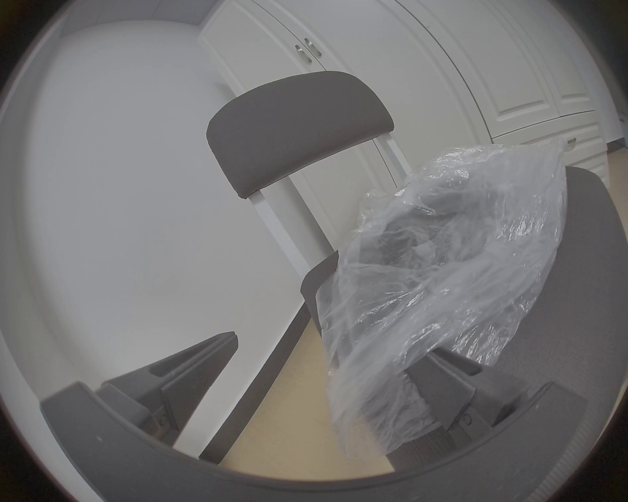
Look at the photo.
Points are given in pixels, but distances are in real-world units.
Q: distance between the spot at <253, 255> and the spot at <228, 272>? 5.8 in.
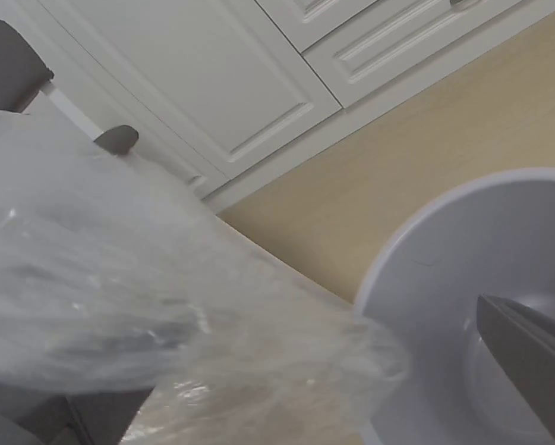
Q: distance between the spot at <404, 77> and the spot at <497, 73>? 8.7 in.
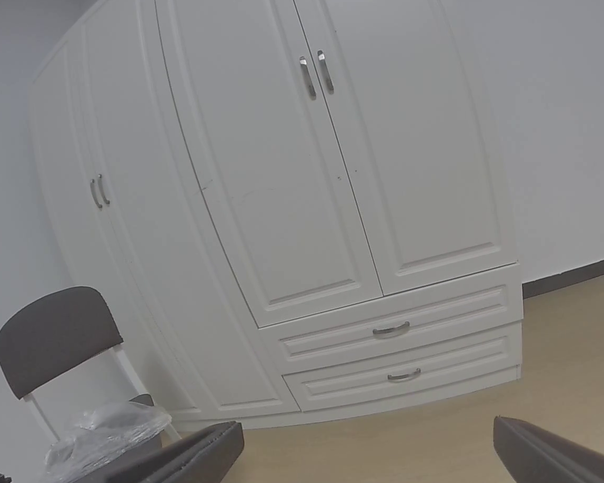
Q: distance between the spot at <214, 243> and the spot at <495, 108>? 49.0 in.
